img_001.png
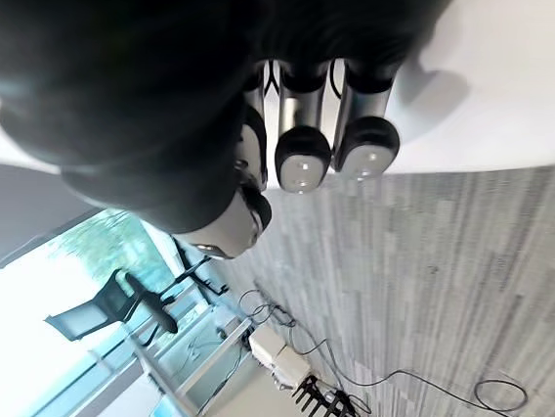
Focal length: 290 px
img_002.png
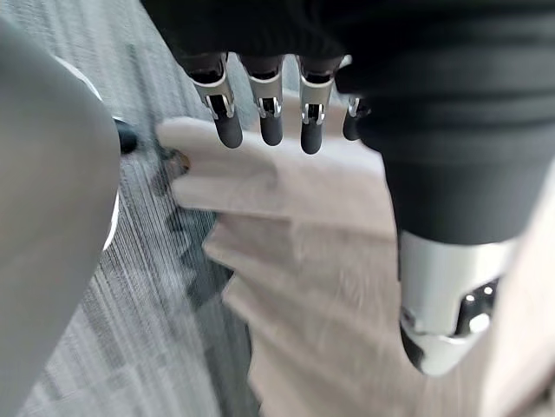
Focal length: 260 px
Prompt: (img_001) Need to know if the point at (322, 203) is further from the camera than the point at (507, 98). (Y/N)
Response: Y

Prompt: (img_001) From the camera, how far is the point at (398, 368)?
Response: 138.6 cm or so.

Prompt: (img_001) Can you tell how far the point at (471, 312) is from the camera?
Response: 89.5 cm or so.

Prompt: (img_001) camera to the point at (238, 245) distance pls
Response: The point at (238, 245) sits about 12.1 cm away.

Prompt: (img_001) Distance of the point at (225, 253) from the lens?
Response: 12.2 cm or so.

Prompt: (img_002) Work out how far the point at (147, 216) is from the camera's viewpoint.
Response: I'd say 61.7 cm.

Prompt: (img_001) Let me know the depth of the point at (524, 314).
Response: Around 77.7 cm.

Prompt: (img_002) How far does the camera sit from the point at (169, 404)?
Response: About 74.2 cm from the camera.

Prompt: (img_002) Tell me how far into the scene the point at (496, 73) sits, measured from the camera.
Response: Roughly 4.8 cm.

